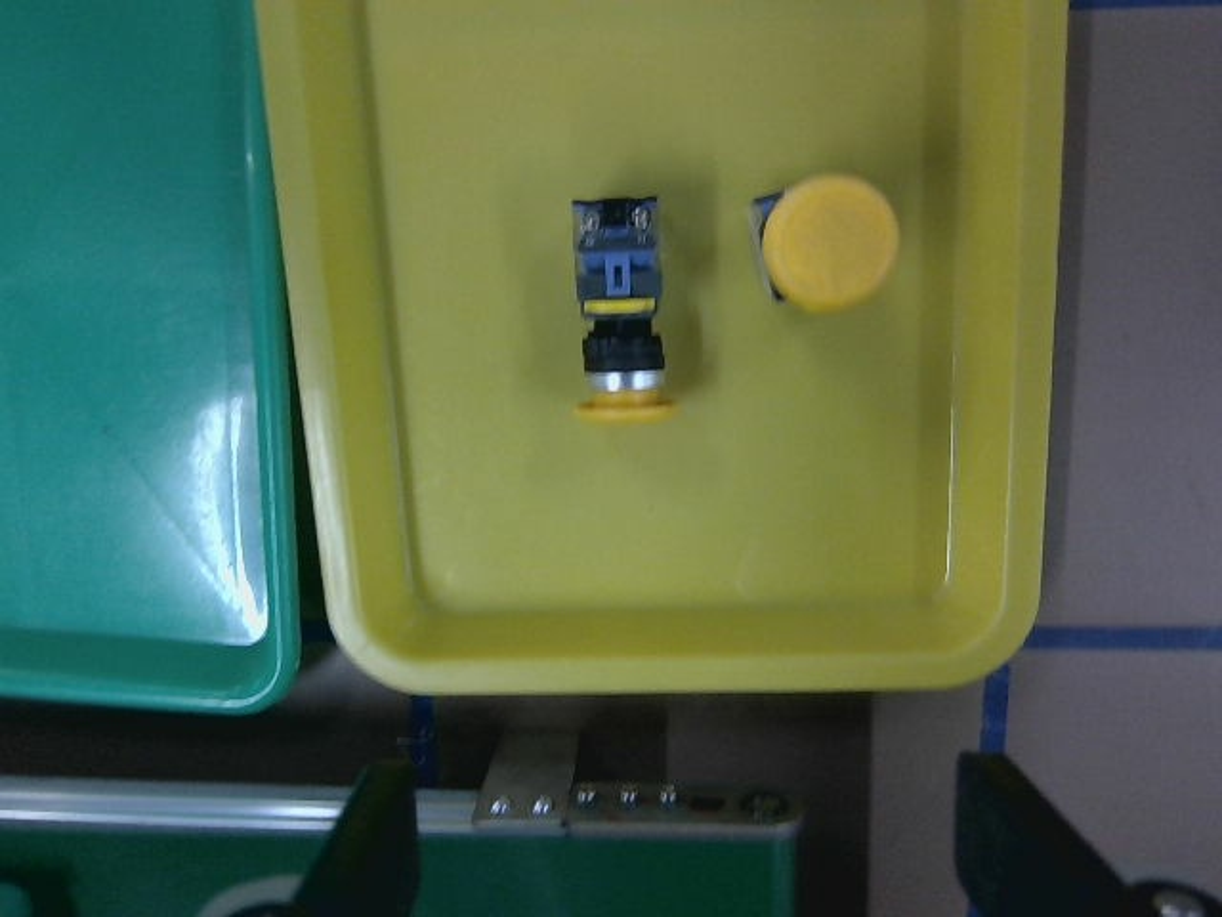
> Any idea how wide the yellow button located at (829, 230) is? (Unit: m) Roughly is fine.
Approx. 0.04 m
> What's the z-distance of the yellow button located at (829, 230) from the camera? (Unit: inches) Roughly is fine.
Approx. 10 in
